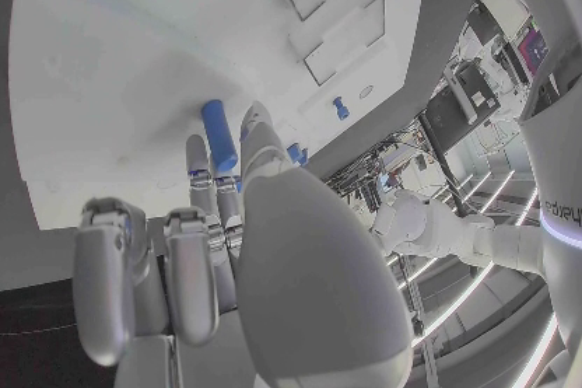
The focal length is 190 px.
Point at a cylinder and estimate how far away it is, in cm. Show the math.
Location: (224, 157)
Endpoints: (209, 102), (228, 171)
Apparent size = √((228 - 209)² + (171 - 102)²) = 72 px
Physical size ≈ 4.3 cm
Distance from the camera = focal length × physical size / apparent size = 190 × 4.3 / 72 = 11.3 cm
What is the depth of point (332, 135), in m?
0.321
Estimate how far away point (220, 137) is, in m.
0.116
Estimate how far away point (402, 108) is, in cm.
39.4
